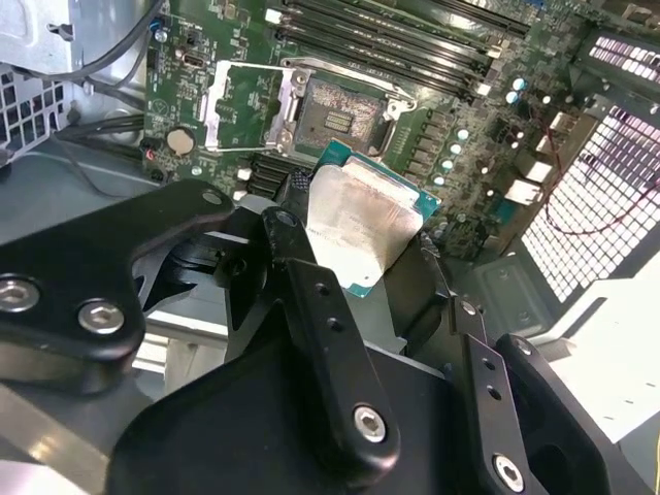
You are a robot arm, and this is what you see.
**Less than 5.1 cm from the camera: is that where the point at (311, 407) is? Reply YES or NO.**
NO.

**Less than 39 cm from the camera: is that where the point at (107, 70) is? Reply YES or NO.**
YES.

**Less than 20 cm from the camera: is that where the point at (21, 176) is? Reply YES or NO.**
NO.

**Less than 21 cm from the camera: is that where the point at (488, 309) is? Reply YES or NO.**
NO.

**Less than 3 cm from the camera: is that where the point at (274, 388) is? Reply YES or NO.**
NO.

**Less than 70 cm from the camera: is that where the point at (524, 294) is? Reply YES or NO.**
YES.

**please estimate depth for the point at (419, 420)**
7.6 cm.

